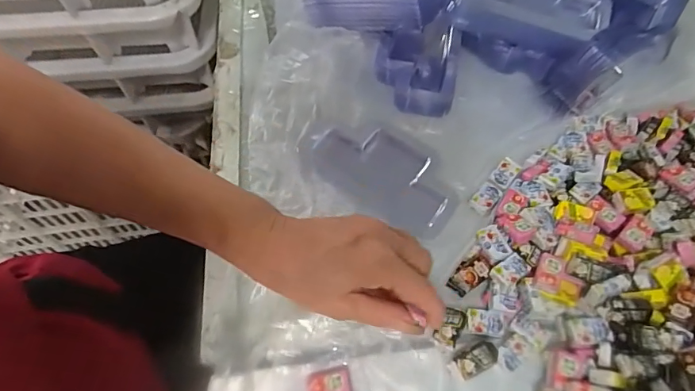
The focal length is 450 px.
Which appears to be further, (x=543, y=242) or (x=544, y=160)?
(x=544, y=160)

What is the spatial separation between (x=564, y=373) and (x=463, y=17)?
293mm

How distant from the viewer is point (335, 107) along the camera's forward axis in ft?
1.36

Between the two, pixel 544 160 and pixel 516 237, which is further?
pixel 544 160

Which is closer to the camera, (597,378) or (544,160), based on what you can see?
(597,378)

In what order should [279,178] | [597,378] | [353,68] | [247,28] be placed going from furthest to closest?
[247,28] → [353,68] → [279,178] → [597,378]

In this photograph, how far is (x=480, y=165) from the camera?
390 millimetres

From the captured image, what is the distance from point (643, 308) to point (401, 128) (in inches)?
9.07

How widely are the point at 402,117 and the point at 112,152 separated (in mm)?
241

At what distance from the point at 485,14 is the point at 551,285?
0.23m

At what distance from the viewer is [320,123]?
0.41 meters

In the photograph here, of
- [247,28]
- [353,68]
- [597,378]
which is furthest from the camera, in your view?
[247,28]

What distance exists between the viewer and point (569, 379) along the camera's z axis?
11.11 inches

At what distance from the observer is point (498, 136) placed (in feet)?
1.34

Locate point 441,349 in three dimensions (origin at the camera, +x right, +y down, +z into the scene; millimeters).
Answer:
(65, 107, 311)

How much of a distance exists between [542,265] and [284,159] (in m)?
0.22

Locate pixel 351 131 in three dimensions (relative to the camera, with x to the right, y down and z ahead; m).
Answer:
(0.004, -0.057, 0.405)

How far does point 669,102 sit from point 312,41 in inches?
13.29

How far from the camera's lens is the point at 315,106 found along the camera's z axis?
0.41 meters

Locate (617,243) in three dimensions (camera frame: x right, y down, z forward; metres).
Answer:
(0.205, 0.036, 0.339)

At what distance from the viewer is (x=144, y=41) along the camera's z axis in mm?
528

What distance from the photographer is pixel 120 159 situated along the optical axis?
279 millimetres

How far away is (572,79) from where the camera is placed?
353mm
